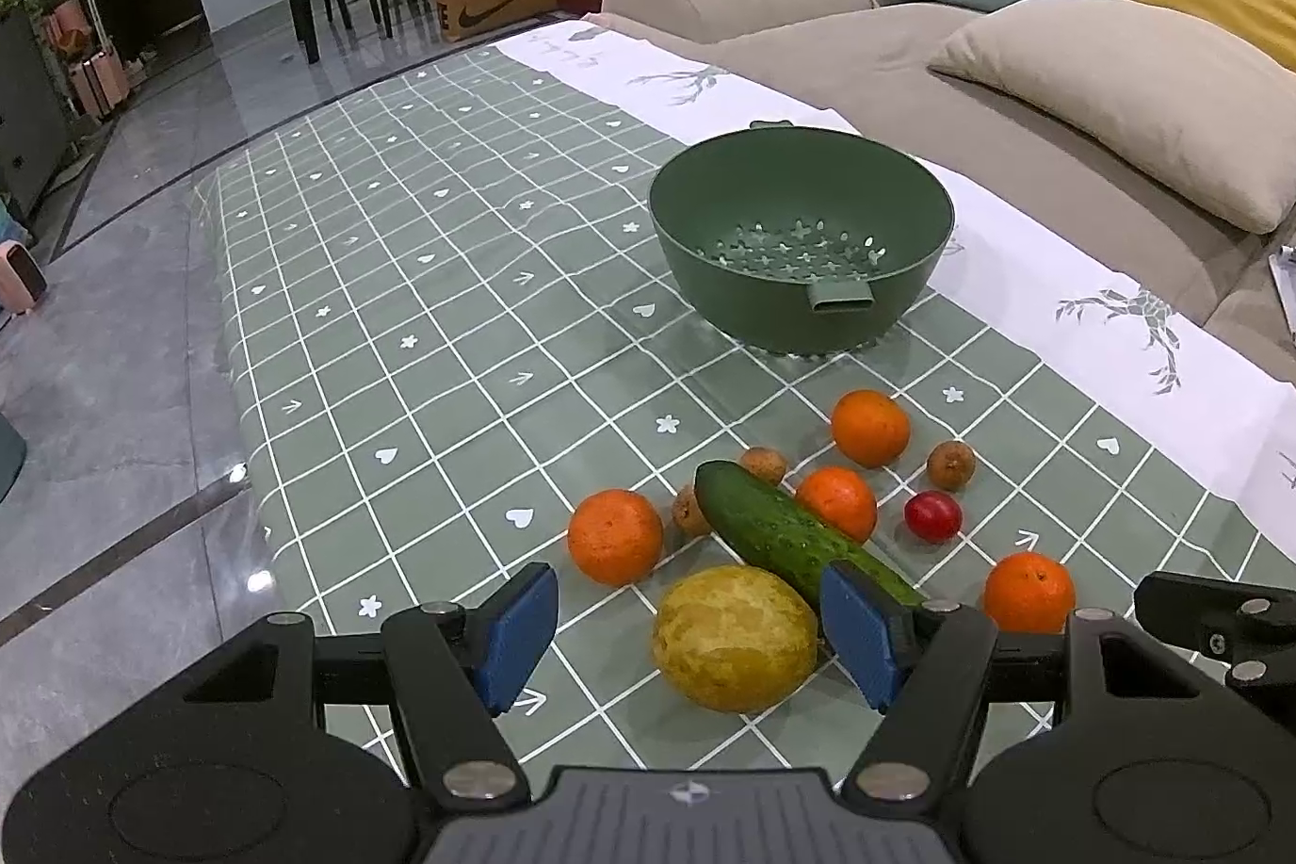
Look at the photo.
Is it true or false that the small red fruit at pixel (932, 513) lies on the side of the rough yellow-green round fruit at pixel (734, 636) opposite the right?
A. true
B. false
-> B
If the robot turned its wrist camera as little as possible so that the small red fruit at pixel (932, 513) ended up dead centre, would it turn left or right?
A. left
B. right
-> B
